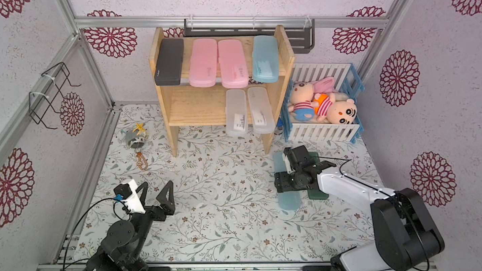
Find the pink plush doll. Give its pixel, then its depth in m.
(303, 94), 1.064 m
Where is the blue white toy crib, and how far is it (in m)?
(347, 80), 1.161 m
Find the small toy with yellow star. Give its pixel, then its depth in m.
(137, 138), 1.027 m
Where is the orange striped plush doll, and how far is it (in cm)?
(336, 107), 102.7 cm
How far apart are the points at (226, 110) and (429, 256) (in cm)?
64.0
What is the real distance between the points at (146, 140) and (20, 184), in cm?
45.7
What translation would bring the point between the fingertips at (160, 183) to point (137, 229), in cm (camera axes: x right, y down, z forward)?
-2.9, 8.5, -11.4
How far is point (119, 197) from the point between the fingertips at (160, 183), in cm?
14.6
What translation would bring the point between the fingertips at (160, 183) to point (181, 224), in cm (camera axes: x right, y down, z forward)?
4.2, 17.2, 13.7
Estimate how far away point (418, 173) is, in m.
0.848
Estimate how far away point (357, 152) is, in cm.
106.2
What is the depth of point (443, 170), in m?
0.755
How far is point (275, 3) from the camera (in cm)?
92.1
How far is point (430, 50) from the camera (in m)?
0.804
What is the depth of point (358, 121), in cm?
103.9
